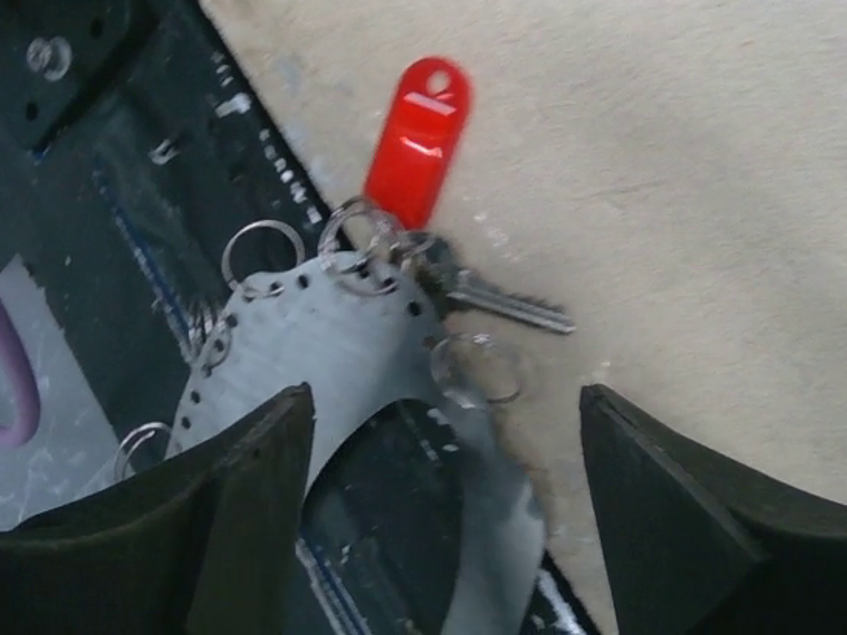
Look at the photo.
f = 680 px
Question: left or right for the silver key at (507, 302)
(Use "unknown" if it's out of view.)
Answer: Hmm, right.

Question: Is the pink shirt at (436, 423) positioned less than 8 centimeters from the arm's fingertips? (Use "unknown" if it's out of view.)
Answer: unknown

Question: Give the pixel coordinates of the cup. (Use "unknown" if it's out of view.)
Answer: unknown

